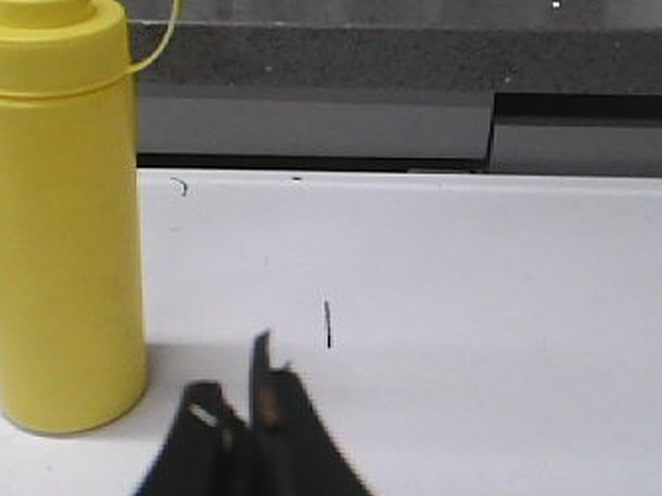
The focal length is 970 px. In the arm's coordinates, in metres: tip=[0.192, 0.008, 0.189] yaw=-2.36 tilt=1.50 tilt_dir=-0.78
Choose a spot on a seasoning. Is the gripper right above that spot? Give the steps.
Seasoning: at (50, 212)
Where the gripper would land: below the picture
Error right in the picture ~ -0.070 m
Error up in the picture ~ 0.216 m
Picture right, in the arm's axes = (cos(yaw), sin(yaw)) = (cos(-2.36), sin(-2.36)) = (-0.710, -0.704)
Picture up, in the arm's axes = (-sin(yaw), cos(yaw)) = (0.704, -0.710)
Move = error right * picture right + error up * picture up = -0.070 * (-0.710, -0.704) + 0.216 * (0.704, -0.710) = (0.202, -0.104) m
New position = tip + move = (0.192, 0.008) + (0.202, -0.104) = (0.394, -0.096) m
Length of the move = sqrt(0.202**2 + (-0.104)**2) = 0.227 m
Lined up (within 0.02 m)? 0.227 >= 0.02, so no
